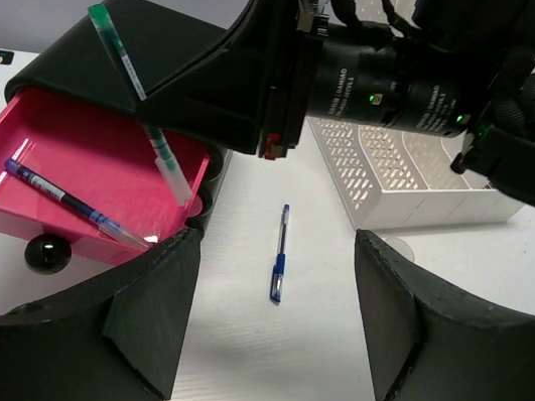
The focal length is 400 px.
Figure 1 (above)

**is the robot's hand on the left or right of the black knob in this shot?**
right

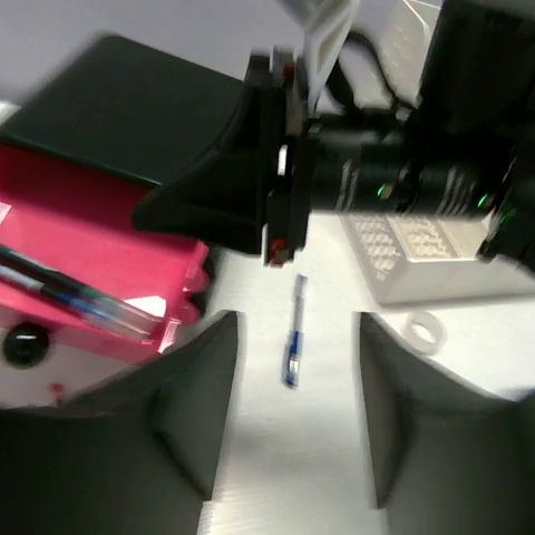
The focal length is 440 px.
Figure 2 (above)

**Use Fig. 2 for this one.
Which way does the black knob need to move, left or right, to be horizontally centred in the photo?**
right

